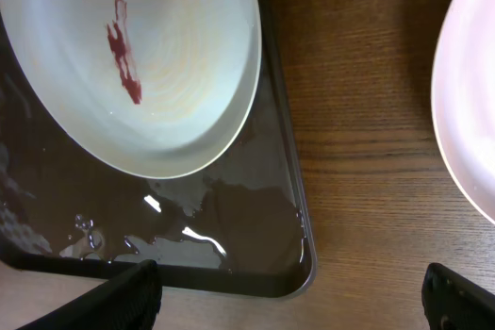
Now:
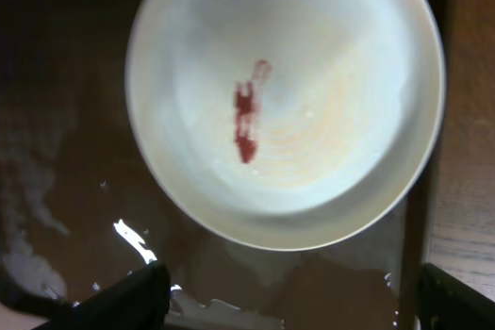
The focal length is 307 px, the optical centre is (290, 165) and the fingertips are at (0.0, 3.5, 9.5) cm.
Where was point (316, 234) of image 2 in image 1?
[206, 155]
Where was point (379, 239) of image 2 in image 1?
[266, 156]
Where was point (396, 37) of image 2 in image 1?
out of view
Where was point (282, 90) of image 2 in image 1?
[142, 25]
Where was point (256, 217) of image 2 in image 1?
[163, 152]
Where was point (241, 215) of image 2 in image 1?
[151, 153]
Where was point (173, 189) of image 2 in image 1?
[86, 142]
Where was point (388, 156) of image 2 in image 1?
[247, 70]
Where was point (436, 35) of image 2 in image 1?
out of view
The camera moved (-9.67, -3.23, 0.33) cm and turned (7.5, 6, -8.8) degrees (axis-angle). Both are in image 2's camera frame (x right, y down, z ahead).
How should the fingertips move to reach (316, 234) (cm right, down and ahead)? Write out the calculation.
Same point in image 1: (206, 155)
Lens distortion: small
With the camera's turn undone = (206, 155) rotated by (-7.5, -6, 8.8) degrees = (170, 180)
Disparity in x = 170 − 316 = -146 px
Pixels from centre = 170 − 290 = -120 px
Depth = (focal length × move right − pixels from centre × move ahead) / disparity = (307 × (-9.67) − (-120) × 0.33) / (-146) = (-2968.69 − (-39.6)) / (-146) = -2929.09 / (-146) = 20.1 cm
Right of the camera = (x − centre x) × depth / focal length = (316 − 290) × 20.1 / 307 = 1.7 cm
Down from the camera = (y − centre y) × depth / focal length = (234 − 165) × 20.1 / 307 = 4.5 cm
From the fingertips = (right, down, depth) − fingertips = (1.7, 4.5, 20.1) − (0.0, 3.5, 9.5) = (1.7, 1.0, 10.6) cm
Between the fingers? no
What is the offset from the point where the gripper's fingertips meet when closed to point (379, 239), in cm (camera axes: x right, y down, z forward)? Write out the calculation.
Same point in image 1: (266, 156)
Lens distortion: small
With the camera's turn undone = (266, 156) rotated by (-7.5, -6, 8.8) degrees = (232, 190)
Disparity in x = 232 − 379 = -147 px
Pixels from centre = 232 − 290 = -58 px
Depth = (focal length × move right − pixels from centre × move ahead) / disparity = (307 × (-9.67) − (-58) × 0.33) / (-147) = (-2968.69 − (-19.14)) / (-147) = -2949.55 / (-147) = 20.1 cm
Right of the camera = (x − centre x) × depth / focal length = (379 − 290) × 20.1 / 307 = 5.8 cm
Down from the camera = (y − centre y) × depth / focal length = (239 − 165) × 20.1 / 307 = 4.8 cm
From the fingertips = (right, down, depth) − fingertips = (5.8, 4.8, 20.1) − (0.0, 3.5, 9.5) = (5.8, 1.3, 10.6) cm
Between the fingers? no
